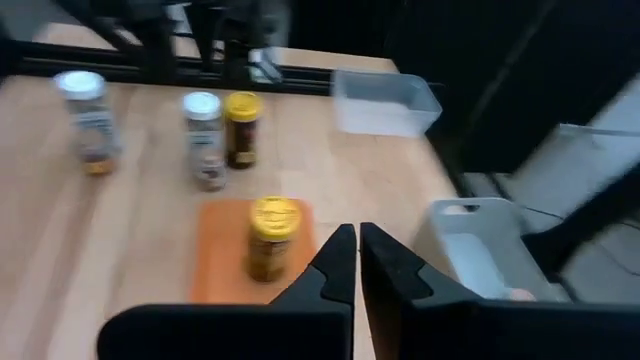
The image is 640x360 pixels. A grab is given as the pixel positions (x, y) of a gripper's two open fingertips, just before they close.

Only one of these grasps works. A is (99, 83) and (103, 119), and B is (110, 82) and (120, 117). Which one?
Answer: A

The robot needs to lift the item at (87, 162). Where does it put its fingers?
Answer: [[50, 104], [121, 103]]

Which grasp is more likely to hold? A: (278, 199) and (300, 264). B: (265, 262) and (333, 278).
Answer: A

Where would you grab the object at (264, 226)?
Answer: [[240, 227], [305, 237]]

